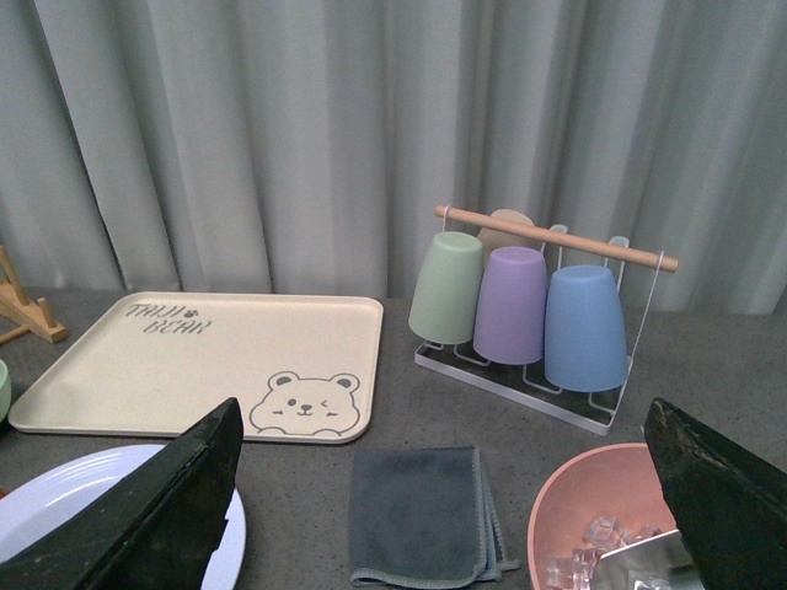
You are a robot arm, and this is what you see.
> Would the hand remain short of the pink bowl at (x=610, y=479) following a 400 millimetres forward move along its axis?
No.
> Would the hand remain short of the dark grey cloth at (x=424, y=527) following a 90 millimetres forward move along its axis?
Yes.
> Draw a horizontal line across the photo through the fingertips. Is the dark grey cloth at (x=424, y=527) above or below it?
The dark grey cloth at (x=424, y=527) appears below the fingertips in the photo.
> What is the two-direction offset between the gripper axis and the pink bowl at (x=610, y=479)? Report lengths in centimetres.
Go 15.4 centimetres to the right and 23.0 centimetres down.
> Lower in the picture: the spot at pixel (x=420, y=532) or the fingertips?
The spot at pixel (x=420, y=532) is lower in the picture.
